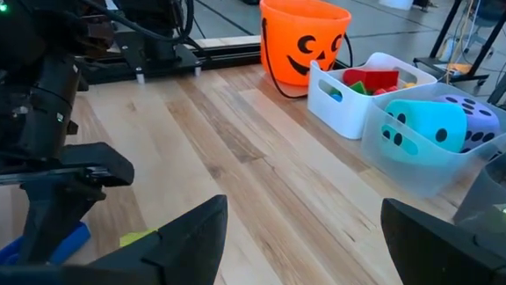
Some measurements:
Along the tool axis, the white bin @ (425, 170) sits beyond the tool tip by 8.8 inches.
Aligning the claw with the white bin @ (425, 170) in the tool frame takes 6.6 inches right and 3.1 inches down.
